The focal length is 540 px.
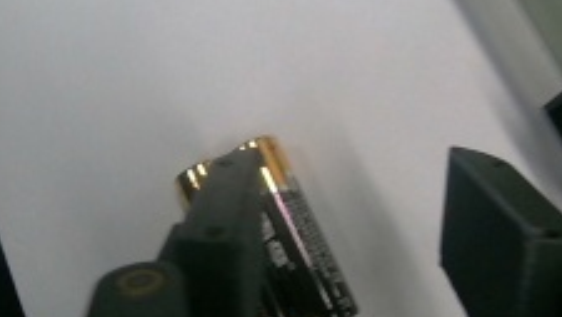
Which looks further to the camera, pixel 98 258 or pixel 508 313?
pixel 98 258

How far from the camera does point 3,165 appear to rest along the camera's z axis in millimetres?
154

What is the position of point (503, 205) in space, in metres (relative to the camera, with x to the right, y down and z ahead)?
(0.032, 0.007, 0.077)

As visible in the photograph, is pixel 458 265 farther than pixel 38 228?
No

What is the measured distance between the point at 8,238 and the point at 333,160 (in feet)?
0.30

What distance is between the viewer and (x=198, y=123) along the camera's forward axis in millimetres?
151

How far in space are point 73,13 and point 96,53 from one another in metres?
0.01

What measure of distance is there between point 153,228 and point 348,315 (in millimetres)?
57

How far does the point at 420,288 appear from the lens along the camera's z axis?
13.6 cm

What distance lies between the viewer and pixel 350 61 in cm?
15.0

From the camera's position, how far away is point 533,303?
0.07 metres

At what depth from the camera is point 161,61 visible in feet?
0.51

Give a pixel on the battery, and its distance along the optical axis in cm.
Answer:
(276, 245), 12.7 cm

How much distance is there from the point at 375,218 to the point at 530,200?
0.07 meters

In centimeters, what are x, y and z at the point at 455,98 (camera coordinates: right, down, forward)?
(4.7, -1.6, 14.5)

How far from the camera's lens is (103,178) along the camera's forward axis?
0.15 m

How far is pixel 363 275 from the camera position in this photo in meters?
0.14

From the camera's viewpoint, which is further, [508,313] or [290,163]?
[290,163]
